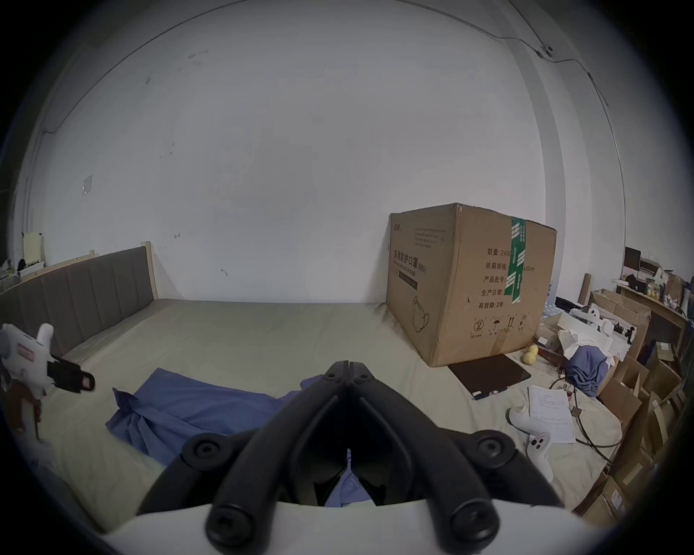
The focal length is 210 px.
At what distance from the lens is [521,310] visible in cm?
55.8

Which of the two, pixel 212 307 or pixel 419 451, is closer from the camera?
pixel 419 451

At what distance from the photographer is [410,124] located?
3.036ft

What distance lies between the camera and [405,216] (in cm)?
83.8

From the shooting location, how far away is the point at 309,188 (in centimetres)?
98.1

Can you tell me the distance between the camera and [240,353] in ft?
1.960

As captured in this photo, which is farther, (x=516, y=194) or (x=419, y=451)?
(x=516, y=194)

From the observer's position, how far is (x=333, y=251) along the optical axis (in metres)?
1.073

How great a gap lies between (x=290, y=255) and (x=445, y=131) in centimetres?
118.0

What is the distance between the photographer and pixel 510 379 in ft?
1.487

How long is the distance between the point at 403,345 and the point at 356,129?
1074mm

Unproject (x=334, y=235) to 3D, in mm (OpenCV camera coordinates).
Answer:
(-64, -223, 1053)

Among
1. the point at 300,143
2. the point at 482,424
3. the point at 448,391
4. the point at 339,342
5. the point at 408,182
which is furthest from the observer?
the point at 408,182

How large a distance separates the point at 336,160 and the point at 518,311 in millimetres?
1061

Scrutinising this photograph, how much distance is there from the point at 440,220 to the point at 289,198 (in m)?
0.753

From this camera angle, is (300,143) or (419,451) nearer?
(419,451)

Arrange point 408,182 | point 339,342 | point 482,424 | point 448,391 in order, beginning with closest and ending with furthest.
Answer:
point 482,424 → point 448,391 → point 339,342 → point 408,182

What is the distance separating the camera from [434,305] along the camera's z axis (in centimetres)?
59.1

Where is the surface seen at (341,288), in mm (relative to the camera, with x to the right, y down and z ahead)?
(-28, 58, 1123)

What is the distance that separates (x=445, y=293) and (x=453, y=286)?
0.031 meters

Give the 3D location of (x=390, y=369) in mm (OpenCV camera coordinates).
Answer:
(130, 274, 570)

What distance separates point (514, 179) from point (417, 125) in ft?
2.684

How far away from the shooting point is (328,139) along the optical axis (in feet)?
3.024
